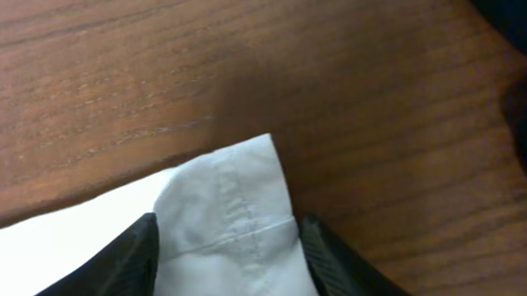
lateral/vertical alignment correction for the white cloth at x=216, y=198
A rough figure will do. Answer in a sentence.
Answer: Translate 0 cm left and 1 cm up.
